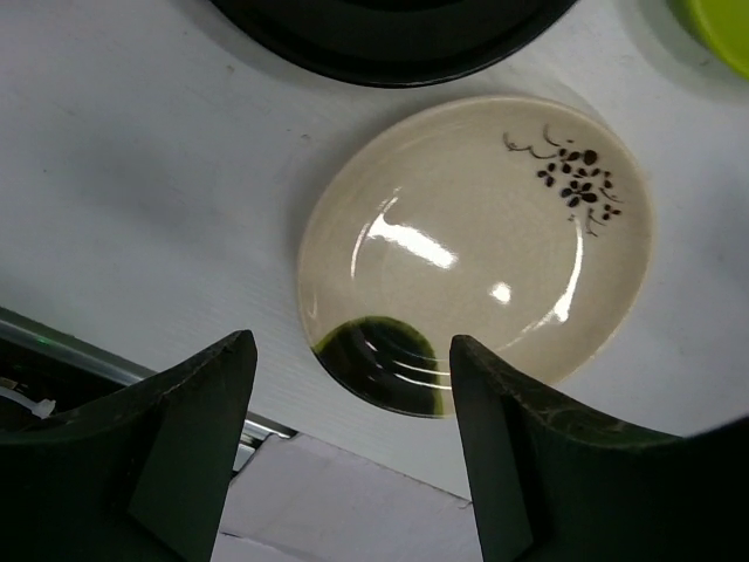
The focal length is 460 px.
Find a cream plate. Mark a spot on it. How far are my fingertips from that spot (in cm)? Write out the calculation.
Where the fingertips would meet: pixel (349, 337), depth ≈ 14.9 cm
Cream plate: pixel (474, 252), depth ≈ 20.2 cm
Forward = object depth − fingertip depth = 20.2 − 14.9 = 5.3 cm
Right of the fingertips ≈ 5.3 cm
Down from the fingertips ≈ -3.1 cm
Distance = √(forward² + right² + down²) = √(5.3² + 5.3² + (-3.1)²) = 8.1 cm
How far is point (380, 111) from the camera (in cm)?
17.0
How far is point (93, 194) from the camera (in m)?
0.175
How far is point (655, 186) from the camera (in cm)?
19.7
